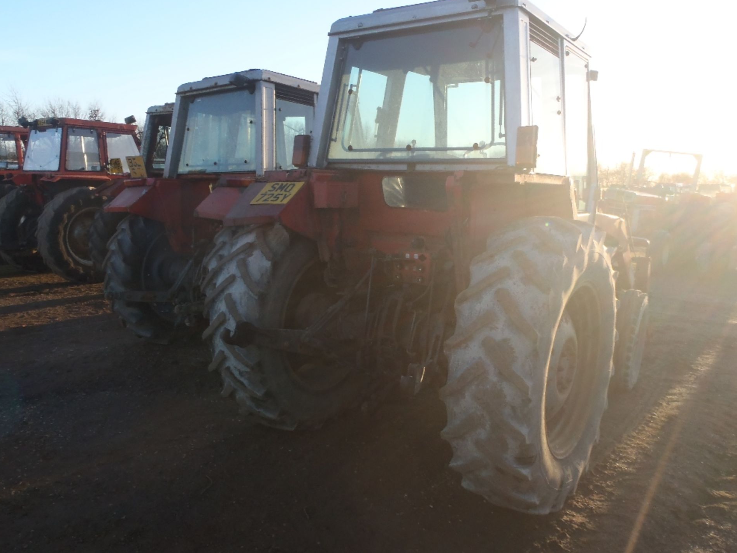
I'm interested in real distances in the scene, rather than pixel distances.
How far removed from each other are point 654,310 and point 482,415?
608 centimetres

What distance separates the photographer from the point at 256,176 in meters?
5.36

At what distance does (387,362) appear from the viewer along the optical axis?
308 centimetres

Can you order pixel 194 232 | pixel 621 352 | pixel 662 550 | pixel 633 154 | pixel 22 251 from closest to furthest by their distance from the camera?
pixel 662 550
pixel 621 352
pixel 194 232
pixel 22 251
pixel 633 154

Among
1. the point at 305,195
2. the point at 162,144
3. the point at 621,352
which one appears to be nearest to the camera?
the point at 305,195

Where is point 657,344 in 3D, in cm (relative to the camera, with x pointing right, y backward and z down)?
(290, -579, 68)

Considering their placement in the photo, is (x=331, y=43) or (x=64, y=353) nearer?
(x=331, y=43)

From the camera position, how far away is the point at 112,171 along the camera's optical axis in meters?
9.15

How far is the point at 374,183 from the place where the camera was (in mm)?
3365

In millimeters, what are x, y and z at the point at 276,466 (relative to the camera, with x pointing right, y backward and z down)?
(-522, -3266, 1070)

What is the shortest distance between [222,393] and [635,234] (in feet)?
36.2

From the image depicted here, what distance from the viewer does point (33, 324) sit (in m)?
6.54

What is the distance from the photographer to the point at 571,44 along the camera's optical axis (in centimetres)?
369

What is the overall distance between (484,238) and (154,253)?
353cm

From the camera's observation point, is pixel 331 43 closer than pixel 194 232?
Yes

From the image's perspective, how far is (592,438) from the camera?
3075 millimetres

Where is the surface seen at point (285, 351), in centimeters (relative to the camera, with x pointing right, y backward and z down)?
(-46, -318, 42)

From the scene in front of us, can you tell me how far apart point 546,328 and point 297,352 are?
4.04 ft

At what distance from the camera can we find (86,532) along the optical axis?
2.66 m

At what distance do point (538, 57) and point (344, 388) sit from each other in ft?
7.50

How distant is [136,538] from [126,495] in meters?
0.43

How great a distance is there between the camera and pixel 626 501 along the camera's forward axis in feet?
9.65

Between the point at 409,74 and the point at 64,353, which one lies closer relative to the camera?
the point at 409,74
